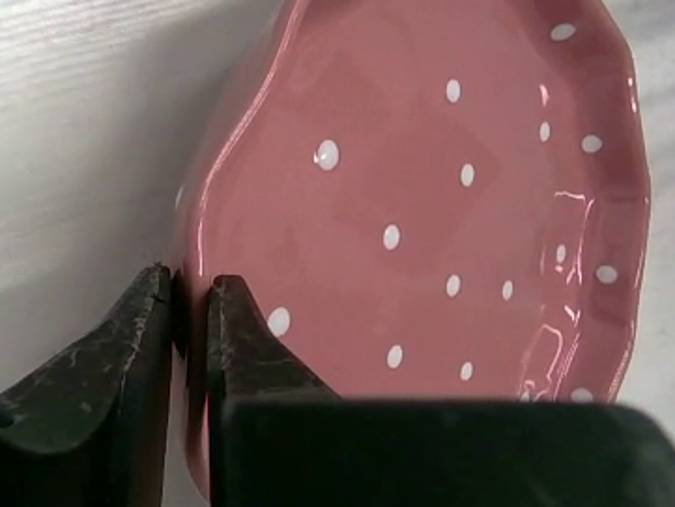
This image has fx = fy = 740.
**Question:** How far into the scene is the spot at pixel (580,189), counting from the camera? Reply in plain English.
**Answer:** Along the camera's viewing axis, the spot at pixel (580,189) is 24.4 cm out.

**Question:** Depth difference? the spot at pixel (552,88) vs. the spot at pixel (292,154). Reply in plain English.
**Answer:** Taking the spot at pixel (292,154) as the reference, the spot at pixel (552,88) is farther away by 5.9 cm.

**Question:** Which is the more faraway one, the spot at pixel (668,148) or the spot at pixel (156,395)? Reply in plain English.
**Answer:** Checking the spot at pixel (668,148) against the spot at pixel (156,395), the farther from the camera turns out to be the spot at pixel (668,148).

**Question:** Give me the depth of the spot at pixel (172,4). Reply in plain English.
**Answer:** The camera is separated from the spot at pixel (172,4) by 17.7 cm.

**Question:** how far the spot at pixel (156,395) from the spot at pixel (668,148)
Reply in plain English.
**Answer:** From the spot at pixel (156,395) to the spot at pixel (668,148) it is 27.0 cm.

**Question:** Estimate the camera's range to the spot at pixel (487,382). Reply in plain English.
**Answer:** The distance between the lens and the spot at pixel (487,382) is 22.3 cm.

